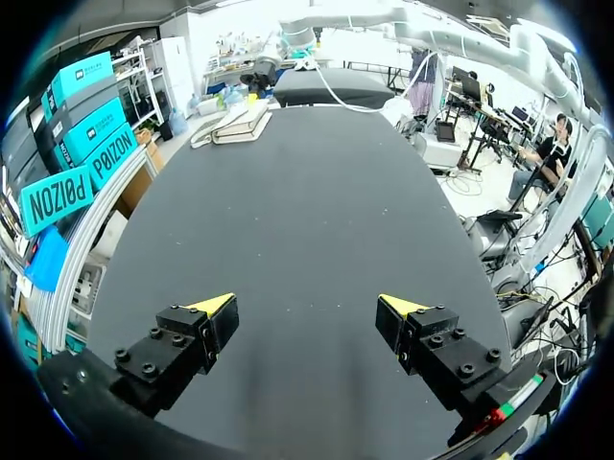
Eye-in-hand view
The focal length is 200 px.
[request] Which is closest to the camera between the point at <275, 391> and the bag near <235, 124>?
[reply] The point at <275, 391>, it seems.
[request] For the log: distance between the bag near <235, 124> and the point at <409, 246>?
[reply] Looks like 52.5 centimeters.
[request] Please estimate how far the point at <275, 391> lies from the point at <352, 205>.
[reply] Around 28.8 centimeters.
